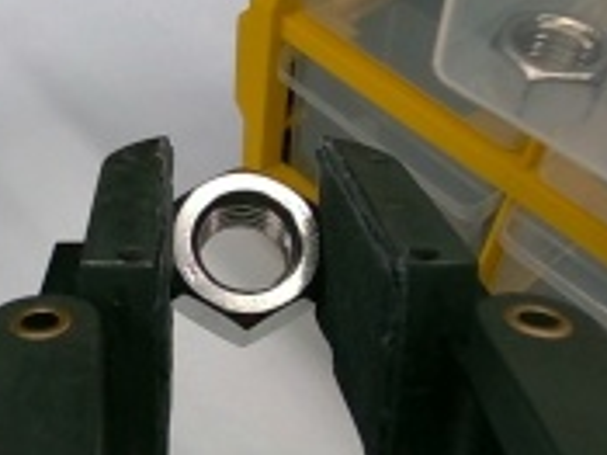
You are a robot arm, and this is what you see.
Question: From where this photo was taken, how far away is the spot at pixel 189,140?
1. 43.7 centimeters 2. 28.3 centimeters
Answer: 1

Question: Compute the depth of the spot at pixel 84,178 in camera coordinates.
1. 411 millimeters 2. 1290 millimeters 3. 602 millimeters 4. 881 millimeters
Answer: 1

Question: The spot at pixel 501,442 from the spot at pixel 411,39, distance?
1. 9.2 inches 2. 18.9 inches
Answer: 1

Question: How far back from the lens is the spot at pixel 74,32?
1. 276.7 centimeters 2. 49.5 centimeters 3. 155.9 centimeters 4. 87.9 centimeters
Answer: 2

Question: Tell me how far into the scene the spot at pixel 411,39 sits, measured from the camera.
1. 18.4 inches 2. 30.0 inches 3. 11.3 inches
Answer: 3

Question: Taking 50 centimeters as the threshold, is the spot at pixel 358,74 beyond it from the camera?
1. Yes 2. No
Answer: 2

